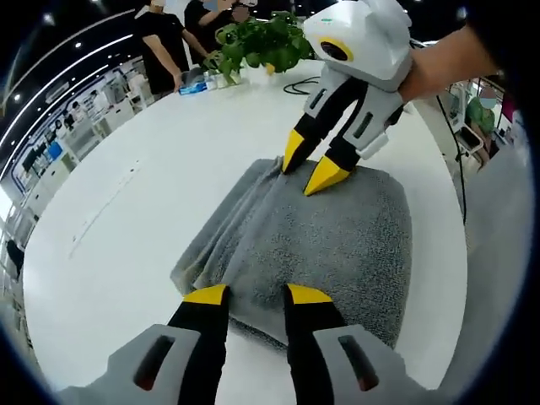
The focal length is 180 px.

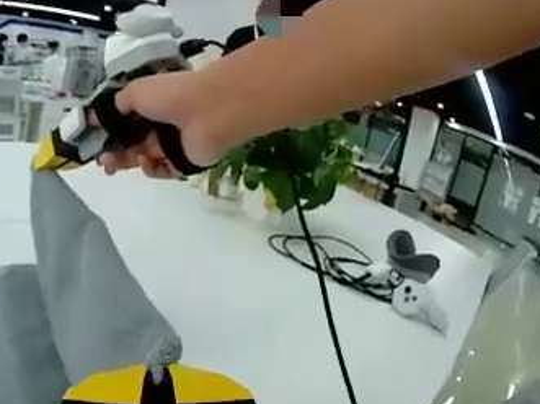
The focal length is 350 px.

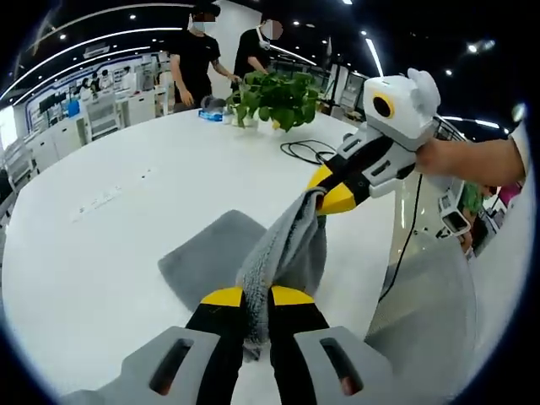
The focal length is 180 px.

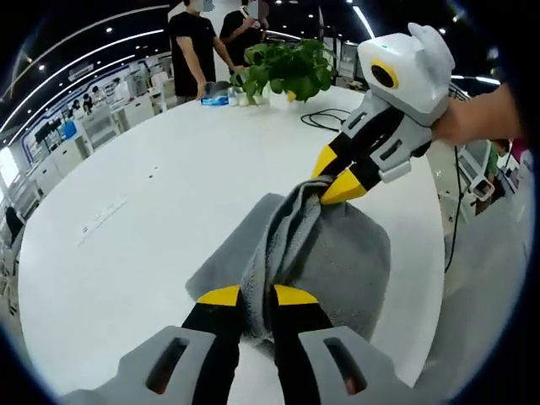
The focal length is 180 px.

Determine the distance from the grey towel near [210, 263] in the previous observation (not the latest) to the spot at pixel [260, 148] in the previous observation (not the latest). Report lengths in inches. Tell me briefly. Best guess: 18.3 inches.
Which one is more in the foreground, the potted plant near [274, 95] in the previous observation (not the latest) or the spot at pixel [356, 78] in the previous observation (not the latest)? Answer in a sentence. The potted plant near [274, 95] in the previous observation (not the latest) is closer to the camera.
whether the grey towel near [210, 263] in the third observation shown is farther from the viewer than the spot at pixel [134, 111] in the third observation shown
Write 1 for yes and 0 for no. 0
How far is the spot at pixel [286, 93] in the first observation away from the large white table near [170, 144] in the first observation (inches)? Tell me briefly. Around 14.4 inches, point to point.
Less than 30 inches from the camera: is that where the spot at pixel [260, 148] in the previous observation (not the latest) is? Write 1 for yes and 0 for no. 1
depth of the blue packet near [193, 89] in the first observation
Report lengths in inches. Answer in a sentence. That's 24.4 inches.
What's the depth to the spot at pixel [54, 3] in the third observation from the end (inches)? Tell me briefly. Close to 188.4 inches.
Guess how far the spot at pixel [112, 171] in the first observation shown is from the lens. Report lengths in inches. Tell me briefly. 12.7 inches or so.
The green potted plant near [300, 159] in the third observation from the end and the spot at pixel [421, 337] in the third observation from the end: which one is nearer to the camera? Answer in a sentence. I'd say the spot at pixel [421, 337] in the third observation from the end.
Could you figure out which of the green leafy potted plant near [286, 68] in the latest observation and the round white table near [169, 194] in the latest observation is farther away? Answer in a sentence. That would be the green leafy potted plant.
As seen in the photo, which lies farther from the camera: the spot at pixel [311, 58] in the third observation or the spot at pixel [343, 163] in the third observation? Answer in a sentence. That's the spot at pixel [311, 58] in the third observation.
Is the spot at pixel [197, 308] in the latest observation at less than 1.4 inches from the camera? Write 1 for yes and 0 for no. 0
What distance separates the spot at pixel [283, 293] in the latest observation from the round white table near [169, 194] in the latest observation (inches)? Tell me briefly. Close to 11.1 inches.
